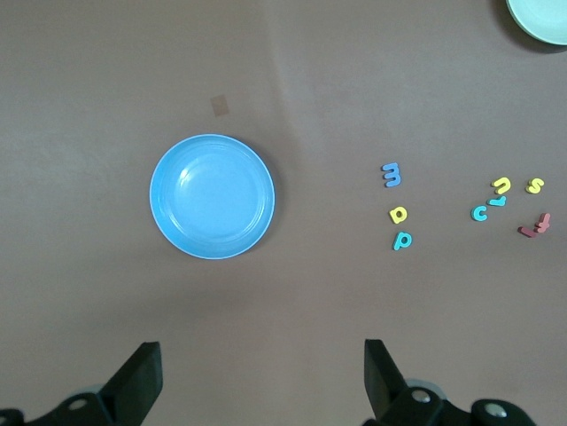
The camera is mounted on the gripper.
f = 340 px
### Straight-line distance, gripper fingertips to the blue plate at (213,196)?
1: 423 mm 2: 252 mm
1: 423 mm

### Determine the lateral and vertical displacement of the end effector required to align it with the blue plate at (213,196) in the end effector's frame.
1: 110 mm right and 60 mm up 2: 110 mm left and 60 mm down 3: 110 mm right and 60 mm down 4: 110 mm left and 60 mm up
4: 110 mm left and 60 mm up

